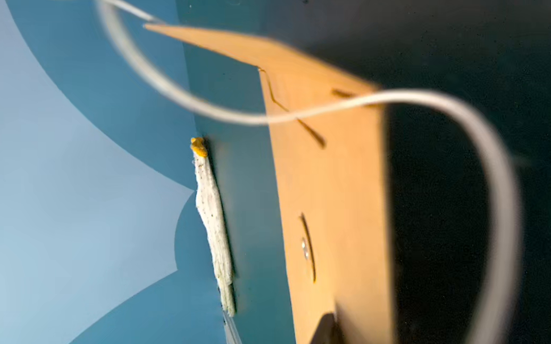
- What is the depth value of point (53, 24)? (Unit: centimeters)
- 57.2 cm
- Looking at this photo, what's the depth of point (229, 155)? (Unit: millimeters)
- 378 mm
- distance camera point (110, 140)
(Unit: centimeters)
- 62.8 cm
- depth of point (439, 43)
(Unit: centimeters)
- 8.0 cm
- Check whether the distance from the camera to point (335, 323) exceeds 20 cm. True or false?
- false
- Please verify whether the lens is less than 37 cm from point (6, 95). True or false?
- false
